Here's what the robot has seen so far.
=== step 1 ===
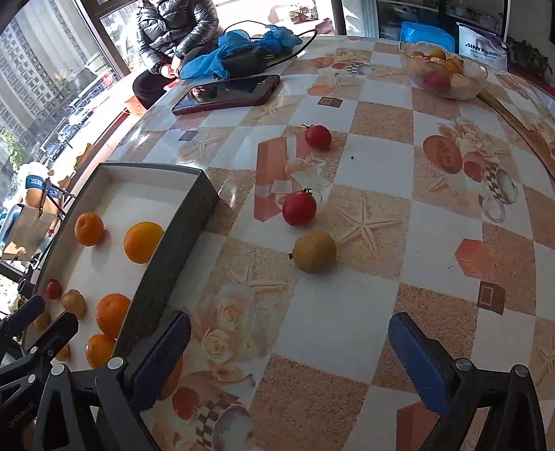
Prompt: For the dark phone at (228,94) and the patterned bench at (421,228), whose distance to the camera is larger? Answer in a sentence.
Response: Measured from the camera, the farther of the dark phone at (228,94) and the patterned bench at (421,228) is the dark phone.

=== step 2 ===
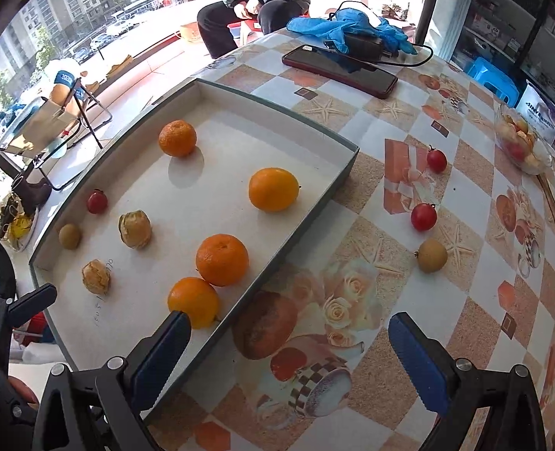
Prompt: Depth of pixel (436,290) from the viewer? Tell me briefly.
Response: The camera sees pixel (436,290) at a depth of 16 cm.

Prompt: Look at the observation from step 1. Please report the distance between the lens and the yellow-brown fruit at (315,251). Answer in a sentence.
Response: The camera is separated from the yellow-brown fruit at (315,251) by 13 cm.

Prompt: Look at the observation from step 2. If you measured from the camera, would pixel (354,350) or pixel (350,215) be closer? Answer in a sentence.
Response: Between pixel (354,350) and pixel (350,215), the lens is nearest to pixel (354,350).

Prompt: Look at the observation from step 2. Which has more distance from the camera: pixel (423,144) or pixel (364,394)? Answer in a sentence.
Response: Of pixel (364,394) and pixel (423,144), the one with the larger depth is pixel (423,144).

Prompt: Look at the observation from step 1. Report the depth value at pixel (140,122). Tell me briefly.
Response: The camera depth at pixel (140,122) is 34 cm.

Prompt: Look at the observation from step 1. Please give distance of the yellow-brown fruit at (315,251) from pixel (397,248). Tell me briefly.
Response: Straight-line distance, the yellow-brown fruit at (315,251) to pixel (397,248): 6 cm.

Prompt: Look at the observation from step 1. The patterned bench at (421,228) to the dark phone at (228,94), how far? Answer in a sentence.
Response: The 3D distance between the patterned bench at (421,228) and the dark phone at (228,94) comes to 28 cm.

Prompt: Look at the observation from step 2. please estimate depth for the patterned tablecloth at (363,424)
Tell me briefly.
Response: The depth of the patterned tablecloth at (363,424) is 12 cm.

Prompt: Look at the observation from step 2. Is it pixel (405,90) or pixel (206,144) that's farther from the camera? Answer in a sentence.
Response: Of pixel (405,90) and pixel (206,144), the one with the larger depth is pixel (405,90).

